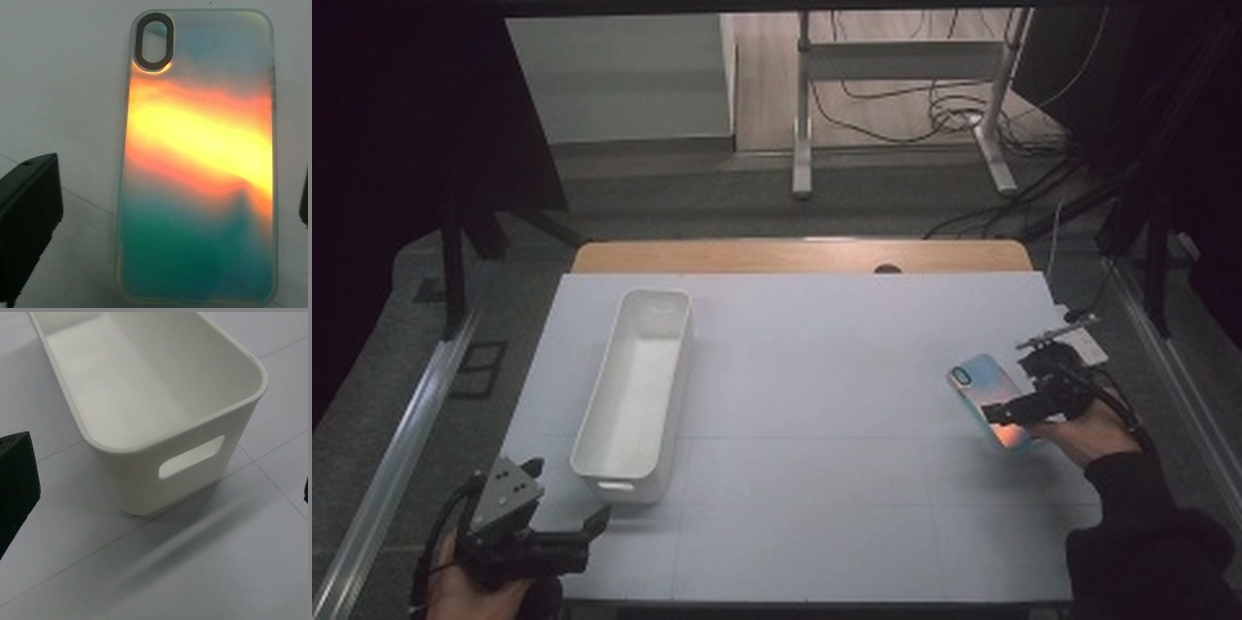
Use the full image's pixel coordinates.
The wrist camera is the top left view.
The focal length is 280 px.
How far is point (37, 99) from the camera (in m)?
0.15
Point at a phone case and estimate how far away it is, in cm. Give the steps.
Position in the image: (200, 154)
Edge pixels: (122, 158), (275, 158)
Span in pixels = 275 − 122 = 153 px
Actual span ≈ 7.7 cm
Depth = focal length × actual span / span in pixels = 280 × 7.7 / 153 = 14.1 cm
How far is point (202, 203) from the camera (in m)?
0.14
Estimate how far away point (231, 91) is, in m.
0.15
